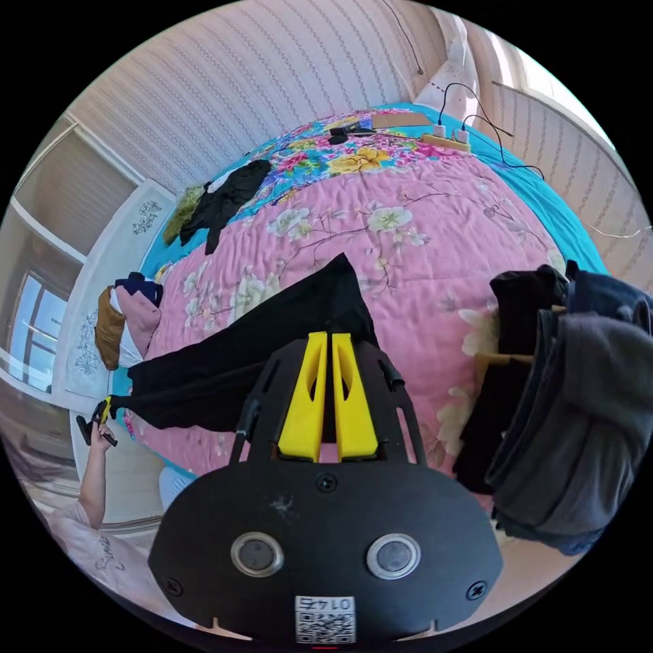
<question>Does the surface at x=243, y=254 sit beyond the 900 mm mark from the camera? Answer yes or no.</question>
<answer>No</answer>
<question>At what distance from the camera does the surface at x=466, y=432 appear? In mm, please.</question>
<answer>Around 250 mm</answer>
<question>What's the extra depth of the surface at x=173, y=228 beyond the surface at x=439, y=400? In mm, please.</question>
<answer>Around 785 mm</answer>
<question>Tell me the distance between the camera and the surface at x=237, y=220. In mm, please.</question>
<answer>Around 711 mm</answer>
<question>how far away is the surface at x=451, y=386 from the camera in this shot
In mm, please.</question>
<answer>Around 287 mm</answer>
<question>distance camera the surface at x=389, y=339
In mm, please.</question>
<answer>Around 347 mm</answer>
